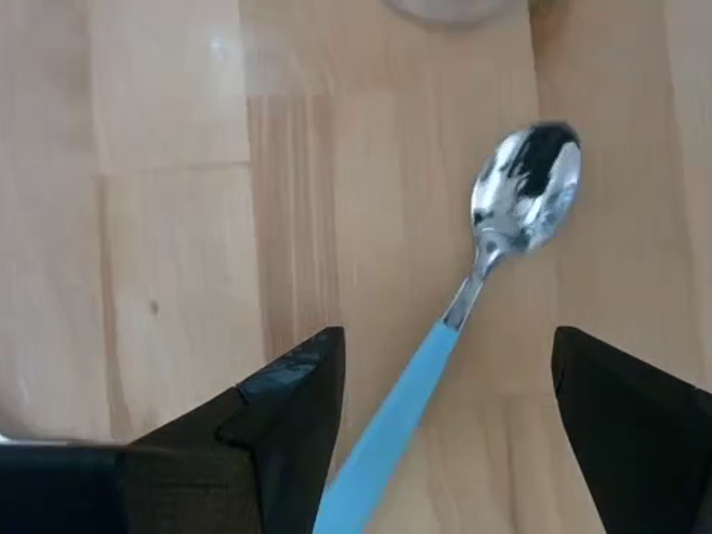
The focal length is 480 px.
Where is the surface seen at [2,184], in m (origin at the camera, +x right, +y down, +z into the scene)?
(-0.108, -0.025, 0.158)

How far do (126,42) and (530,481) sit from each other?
0.19 m

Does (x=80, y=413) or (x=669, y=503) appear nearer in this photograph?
(x=669, y=503)

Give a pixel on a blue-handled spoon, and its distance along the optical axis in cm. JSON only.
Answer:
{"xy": [496, 260], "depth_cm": 14.8}

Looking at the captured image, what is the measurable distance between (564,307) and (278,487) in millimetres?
113

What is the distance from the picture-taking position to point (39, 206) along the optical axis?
15.7 cm

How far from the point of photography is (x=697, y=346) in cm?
14.6

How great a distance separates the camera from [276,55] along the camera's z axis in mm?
158

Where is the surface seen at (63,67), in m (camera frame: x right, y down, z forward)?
(-0.091, -0.063, 0.160)

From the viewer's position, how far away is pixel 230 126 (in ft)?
0.51

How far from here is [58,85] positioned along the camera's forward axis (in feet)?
0.52

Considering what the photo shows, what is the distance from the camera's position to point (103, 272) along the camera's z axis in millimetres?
155

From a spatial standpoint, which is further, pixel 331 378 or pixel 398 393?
pixel 398 393

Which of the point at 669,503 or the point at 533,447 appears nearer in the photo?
the point at 669,503

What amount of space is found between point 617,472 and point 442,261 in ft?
0.28

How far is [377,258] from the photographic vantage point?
15.2 centimetres

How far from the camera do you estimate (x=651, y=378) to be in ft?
0.24

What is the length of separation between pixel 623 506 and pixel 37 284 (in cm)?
16.5
